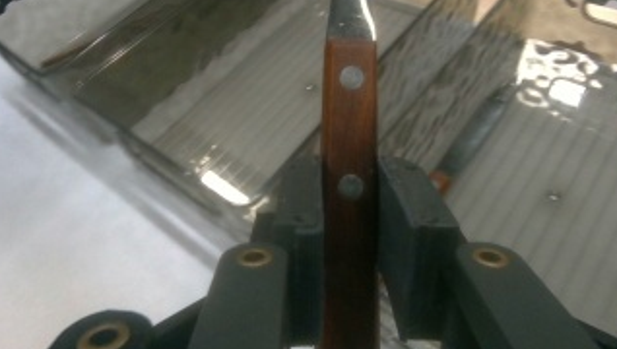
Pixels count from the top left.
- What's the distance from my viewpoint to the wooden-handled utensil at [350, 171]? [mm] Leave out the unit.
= 86
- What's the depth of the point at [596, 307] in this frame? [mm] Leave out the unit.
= 214
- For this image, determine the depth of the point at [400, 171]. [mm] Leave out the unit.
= 86
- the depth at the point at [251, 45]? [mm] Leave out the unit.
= 365
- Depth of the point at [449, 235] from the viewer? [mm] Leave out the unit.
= 69
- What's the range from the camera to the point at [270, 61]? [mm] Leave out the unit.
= 354
